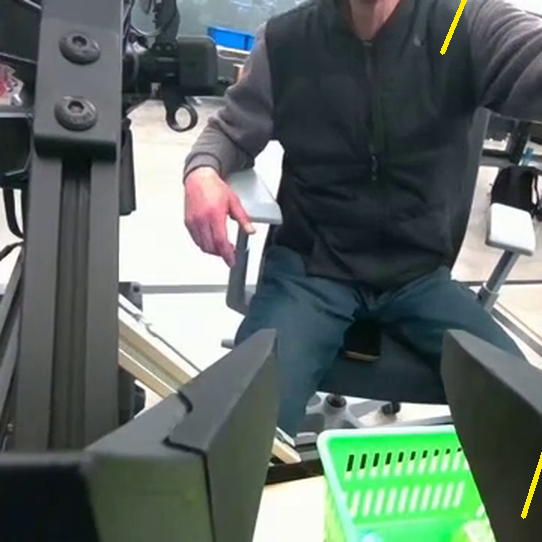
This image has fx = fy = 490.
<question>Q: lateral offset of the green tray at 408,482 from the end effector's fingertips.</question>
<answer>right by 41 mm</answer>
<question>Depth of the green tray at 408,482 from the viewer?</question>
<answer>287 mm</answer>
